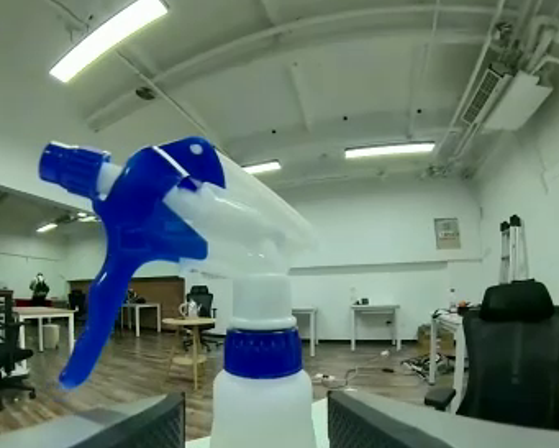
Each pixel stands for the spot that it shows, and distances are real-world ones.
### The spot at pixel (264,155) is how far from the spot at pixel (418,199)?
2.70m

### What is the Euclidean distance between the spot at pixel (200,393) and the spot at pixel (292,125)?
3.60m

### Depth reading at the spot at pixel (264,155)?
4.06m

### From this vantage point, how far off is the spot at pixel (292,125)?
3.63m

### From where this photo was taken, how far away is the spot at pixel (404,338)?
3.61m

